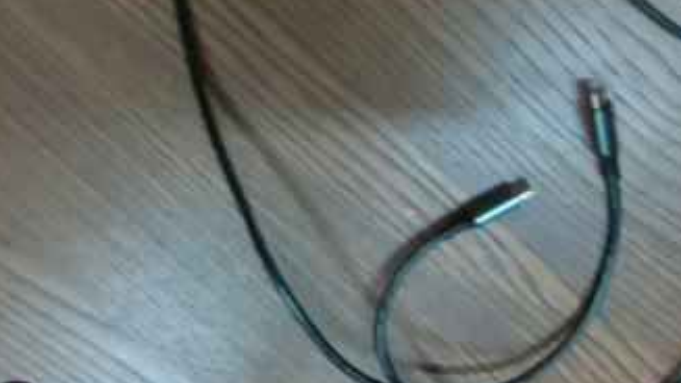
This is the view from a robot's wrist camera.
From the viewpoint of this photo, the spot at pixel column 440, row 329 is 13 inches away.
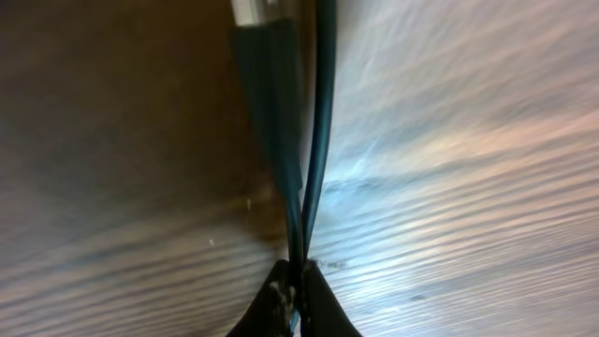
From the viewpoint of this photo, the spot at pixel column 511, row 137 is 3 inches away.
